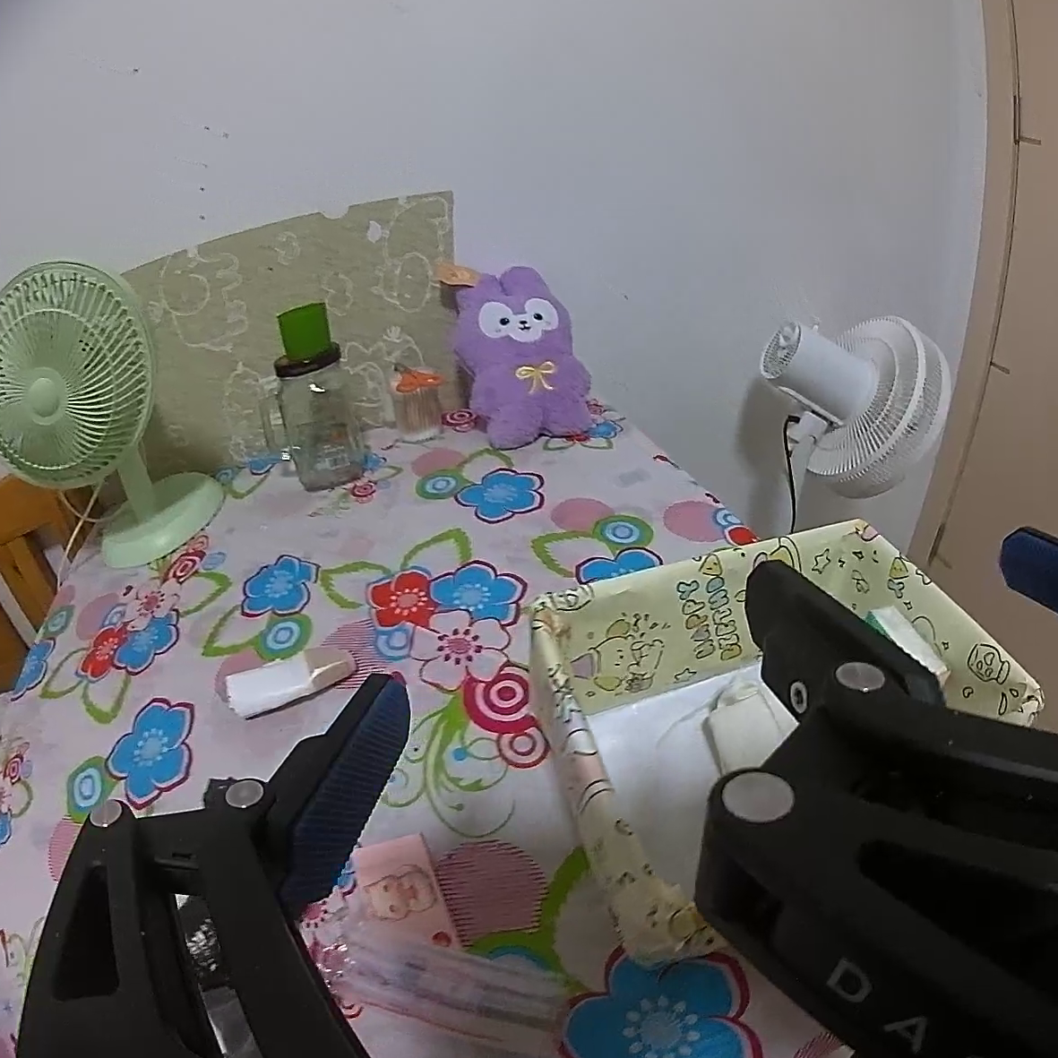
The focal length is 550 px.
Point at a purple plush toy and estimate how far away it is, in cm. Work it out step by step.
Pixel: (515, 333)
Opposite edges: (469, 371), (572, 342)
Span in the image = sqrt((572 - 469)^2 + (371 - 342)^2) = 107 px
True span: about 12.1 cm
Depth = focal length * true span / span in the image = 550 * 12.1 / 107 = 62.2 cm
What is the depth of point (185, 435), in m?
0.544
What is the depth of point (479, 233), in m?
0.591
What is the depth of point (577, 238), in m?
0.644
